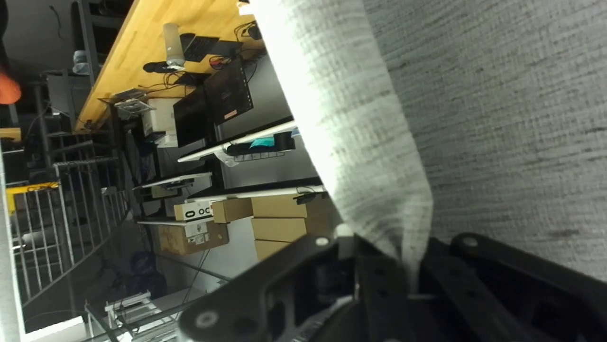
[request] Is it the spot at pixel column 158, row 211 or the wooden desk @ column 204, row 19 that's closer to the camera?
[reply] wooden desk @ column 204, row 19
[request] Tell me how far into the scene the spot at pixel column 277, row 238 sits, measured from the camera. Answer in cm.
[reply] 205.5
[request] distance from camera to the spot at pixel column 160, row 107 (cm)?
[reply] 323.6
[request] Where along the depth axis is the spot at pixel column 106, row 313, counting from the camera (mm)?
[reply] 3250
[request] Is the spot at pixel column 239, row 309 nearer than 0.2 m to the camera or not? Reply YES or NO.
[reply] YES
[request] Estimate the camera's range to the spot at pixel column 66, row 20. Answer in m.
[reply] 3.255
